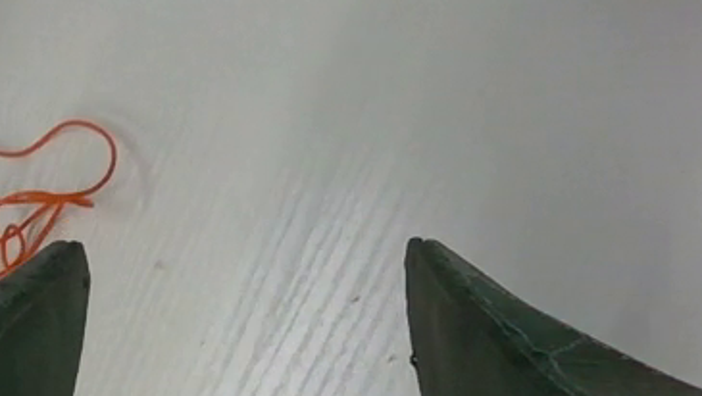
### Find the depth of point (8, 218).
It's roughly 30.2 cm from the lens.

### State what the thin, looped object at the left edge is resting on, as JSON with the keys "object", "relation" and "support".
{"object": "orange cord", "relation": "on", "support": "white surface"}

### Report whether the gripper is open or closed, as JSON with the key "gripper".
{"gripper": "open"}

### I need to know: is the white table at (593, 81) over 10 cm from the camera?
yes

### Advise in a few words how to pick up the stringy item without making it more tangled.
Pinch the bunched part and lift slowly.

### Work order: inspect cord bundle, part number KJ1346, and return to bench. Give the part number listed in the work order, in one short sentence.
The part number is KJ1346.

